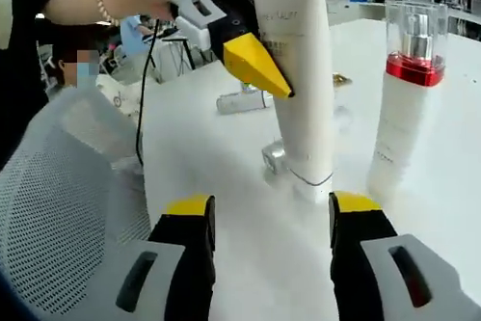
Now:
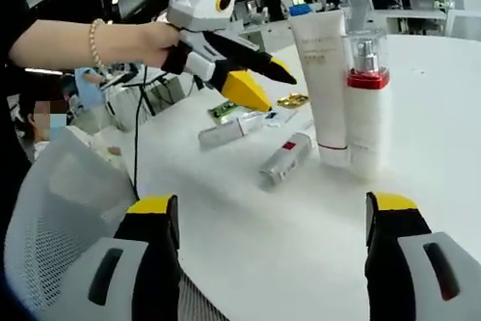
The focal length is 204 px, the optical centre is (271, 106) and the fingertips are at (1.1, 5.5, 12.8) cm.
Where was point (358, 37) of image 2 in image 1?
[412, 6]
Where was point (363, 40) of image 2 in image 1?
[417, 13]
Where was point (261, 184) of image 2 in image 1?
[263, 168]
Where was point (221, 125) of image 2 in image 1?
[244, 92]
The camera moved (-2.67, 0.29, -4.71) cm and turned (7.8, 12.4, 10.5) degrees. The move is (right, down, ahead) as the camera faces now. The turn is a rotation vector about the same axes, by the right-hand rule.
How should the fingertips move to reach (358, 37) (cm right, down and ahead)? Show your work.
Match in image 1: (412, 6)
Lens distortion: too large to triangulate
Estimated depth ~ 15.8 cm
Right of the camera ~ 7.5 cm
Down from the camera ~ -6.0 cm
Offset = (right, down, depth) - fingertips = (7.5, -6.0, 15.8) - (1.1, 5.5, 12.8) = (6.4, -11.5, 3.0) cm
Between the fingers? no
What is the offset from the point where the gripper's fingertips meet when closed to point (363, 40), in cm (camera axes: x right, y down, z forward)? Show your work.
Match in image 1: (417, 13)
Lens distortion: too large to triangulate
Estimated depth ~ 15.7 cm
Right of the camera ~ 8.0 cm
Down from the camera ~ -5.7 cm
Offset = (right, down, depth) - fingertips = (8.0, -5.7, 15.7) - (1.1, 5.5, 12.8) = (6.9, -11.2, 2.9) cm
Between the fingers? no
